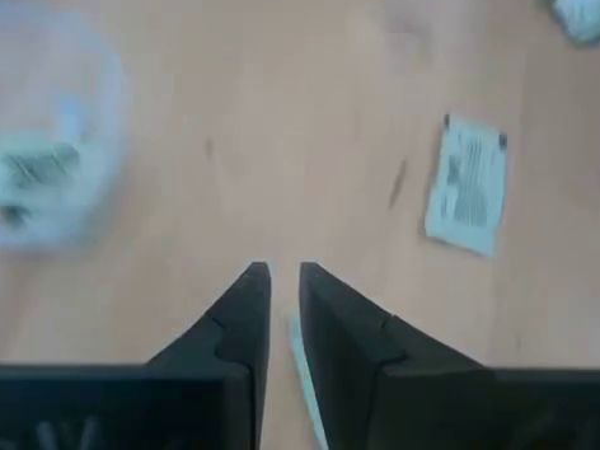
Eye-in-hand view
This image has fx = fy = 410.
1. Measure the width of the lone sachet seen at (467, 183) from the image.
Somewhere near 33 millimeters.
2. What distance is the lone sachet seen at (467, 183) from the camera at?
Somewhere near 190 millimeters.
